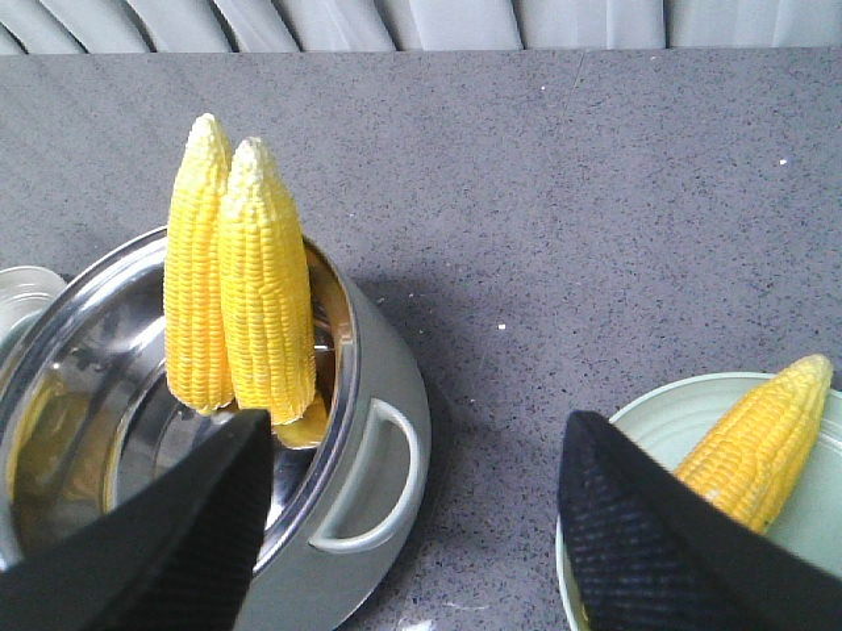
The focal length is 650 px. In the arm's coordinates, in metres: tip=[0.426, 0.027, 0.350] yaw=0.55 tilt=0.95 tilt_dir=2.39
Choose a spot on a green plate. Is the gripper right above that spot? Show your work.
Green plate: pixel (671, 417)
Going straight down, the gripper lands at: (590, 608)
Offset right in the image ≈ 0.059 m
Offset up in the image ≈ 0.095 m
Image right, in the arm's axes = (cos(yaw), sin(yaw)) = (cos(0.55), sin(0.55)) = (0.853, 0.523)
Image up, in the arm's axes = (-sin(yaw), cos(yaw)) = (-0.523, 0.853)
Move = offset right × image right + offset up × image up = 0.059 × (0.853, 0.523) + 0.095 × (-0.523, 0.853) = (0.001, 0.112) m
Goal = tip + move = (0.426, 0.027) + (0.001, 0.112) = (0.427, 0.139) m
Length of the move = √(0.001² + 0.112²) = 0.112 m
Lined up (within 0.02 m)? 0.112 ≥ 0.02, so no
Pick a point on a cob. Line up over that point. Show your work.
Cob: pixel (746, 463)
Going straight down, the gripper lands at: (590, 608)
Offset right in the image ≈ 0.087 m
Offset up in the image ≈ 0.057 m
Image right, in the arm's axes = (cos(yaw), sin(yaw)) = (cos(0.55), sin(0.55)) = (0.853, 0.523)
Image up, in the arm's axes = (-sin(yaw), cos(yaw)) = (-0.523, 0.853)
Move = offset right × image right + offset up × image up = 0.087 × (0.853, 0.523) + 0.057 × (-0.523, 0.853) = (0.044, 0.094) m
Goal = tip + move = (0.426, 0.027) + (0.044, 0.094) = (0.470, 0.121) m
Length of the move = √(0.044² + 0.094²) = 0.104 m
Lined up before the move (within 0.02 m)? 0.104 ≥ 0.02, so no
